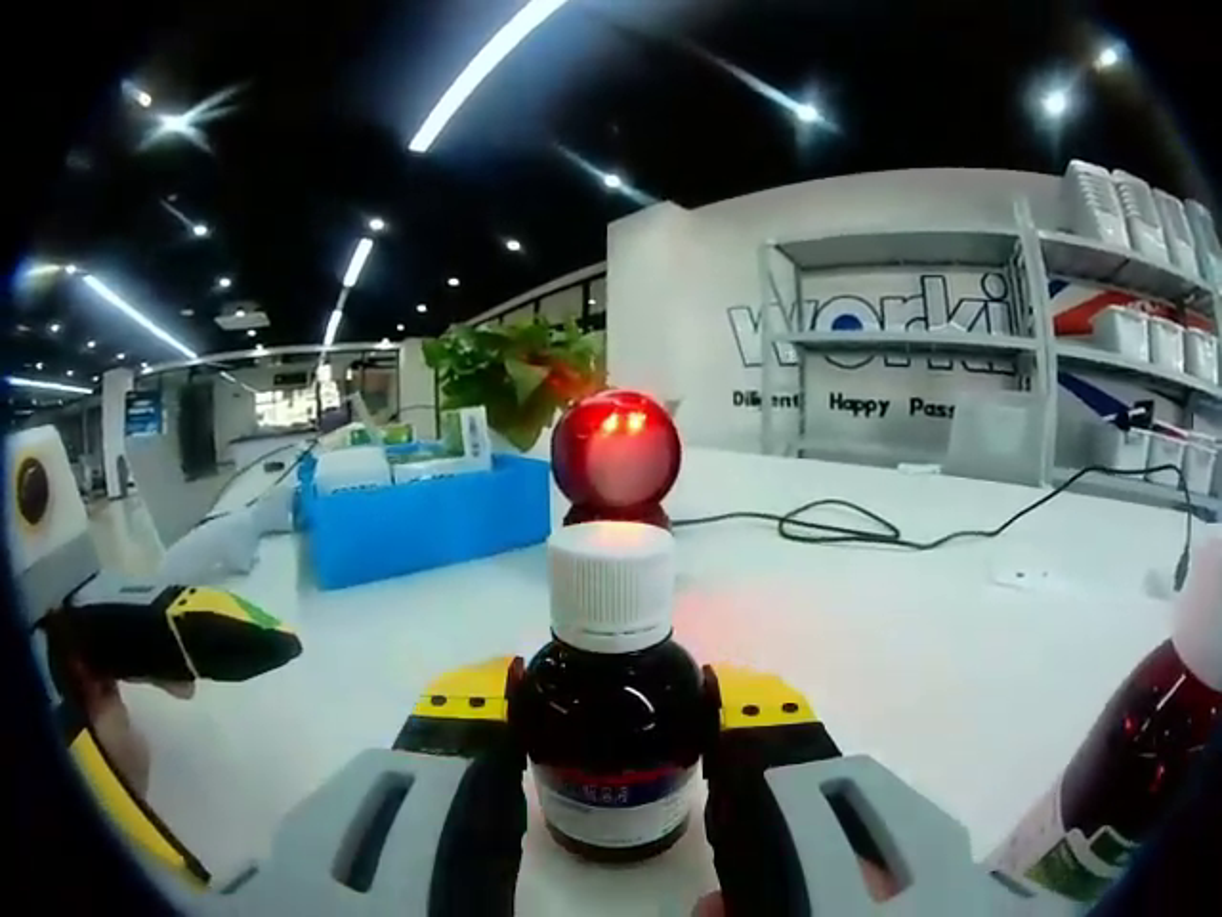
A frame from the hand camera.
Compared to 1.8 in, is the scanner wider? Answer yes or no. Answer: yes
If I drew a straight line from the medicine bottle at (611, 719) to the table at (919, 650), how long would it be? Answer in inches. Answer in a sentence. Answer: The medicine bottle and the table are 8 in apart.
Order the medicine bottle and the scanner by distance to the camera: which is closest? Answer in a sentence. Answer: Of the medicine bottle and the scanner, the camera is closer to the medicine bottle.
